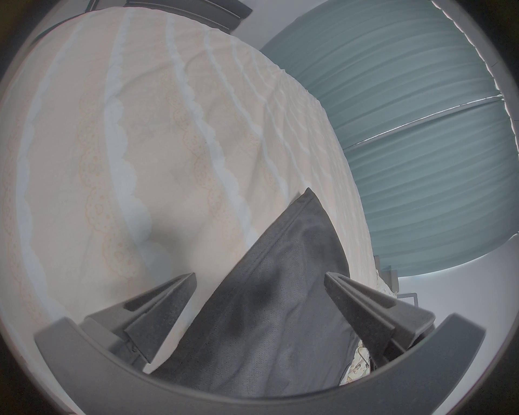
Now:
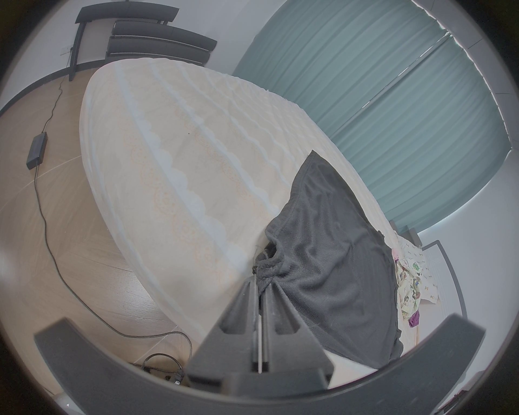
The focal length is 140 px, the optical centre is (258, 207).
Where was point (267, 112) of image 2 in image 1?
[256, 94]
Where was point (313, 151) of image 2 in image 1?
[309, 191]
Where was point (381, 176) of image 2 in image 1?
[383, 209]
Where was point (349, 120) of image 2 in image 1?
[371, 138]
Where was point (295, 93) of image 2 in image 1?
[321, 89]
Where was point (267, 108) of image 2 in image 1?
[261, 89]
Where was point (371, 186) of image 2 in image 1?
[370, 216]
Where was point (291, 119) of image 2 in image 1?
[300, 117]
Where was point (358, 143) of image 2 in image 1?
[372, 167]
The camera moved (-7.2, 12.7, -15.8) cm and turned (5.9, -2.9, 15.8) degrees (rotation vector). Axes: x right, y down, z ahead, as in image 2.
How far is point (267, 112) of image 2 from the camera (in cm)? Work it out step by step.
Same point in image 1: (256, 94)
Lens distortion: too large to triangulate
Depth by eye ≈ 39.2 cm
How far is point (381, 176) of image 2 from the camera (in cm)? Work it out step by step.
Same point in image 1: (383, 209)
Lens distortion: too large to triangulate
Depth by eye ≈ 124.1 cm
